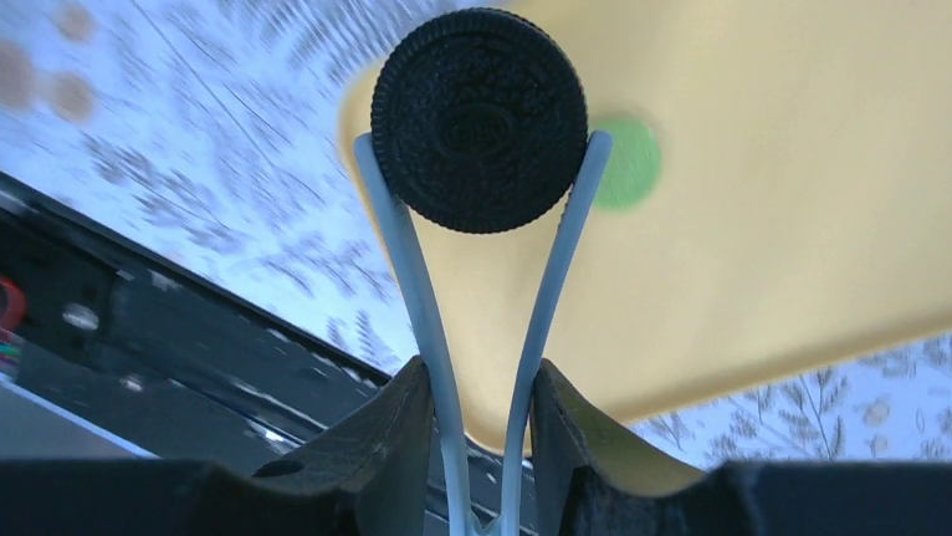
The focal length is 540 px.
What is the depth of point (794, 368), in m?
0.28
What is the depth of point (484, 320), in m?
0.30
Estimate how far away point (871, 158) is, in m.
0.25
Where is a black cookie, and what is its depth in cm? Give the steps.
Pixel: (472, 118)
Edge pixels: (372, 120), (587, 120)
Span in the image = 587 − 372 = 215 px
Physical span ≈ 4.2 cm
Distance = focal length × physical span ÷ span in the image = 540 × 4.2 ÷ 215 = 10.5 cm
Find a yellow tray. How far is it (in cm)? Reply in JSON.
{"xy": [798, 187], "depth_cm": 26.1}
